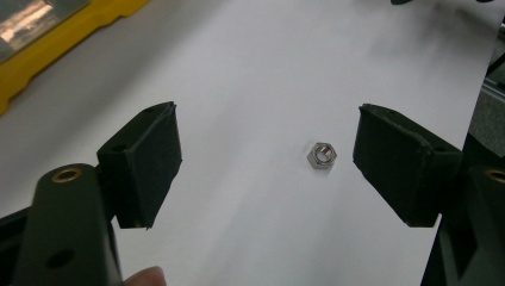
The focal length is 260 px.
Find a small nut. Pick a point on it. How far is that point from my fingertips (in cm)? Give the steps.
Where the fingertips would meet: pixel (263, 131), depth ≈ 10.8 cm
Small nut: pixel (322, 157), depth ≈ 23.0 cm
Forward = object depth - fingertip depth = 23.0 - 10.8 = 12.2 cm
Right of the fingertips ≈ 5.7 cm
Down from the fingertips ≈ 1.8 cm
Total distance = √(forward² + right² + down²) = √(12.2² + 5.7² + 1.8²) = 13.6 cm
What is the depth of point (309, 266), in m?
0.197
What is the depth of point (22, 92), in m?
0.227
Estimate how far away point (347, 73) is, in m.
0.274
